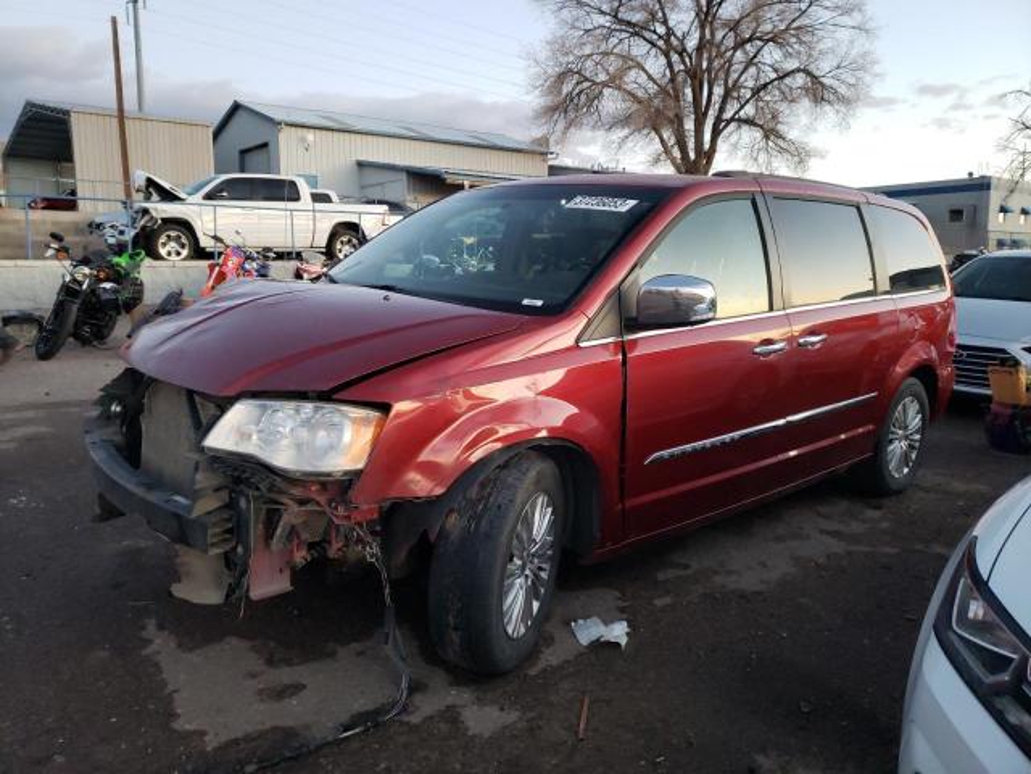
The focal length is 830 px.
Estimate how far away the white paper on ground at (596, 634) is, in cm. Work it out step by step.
Edge pixels: (570, 628), (630, 631)
Real span ≈ 23.3 cm
Span in the image = √((630 - 570)² + (631 - 628)²) = 60 px
Depth = focal length · real span / span in the image = 830 · 23.3 / 60 = 322.3 cm
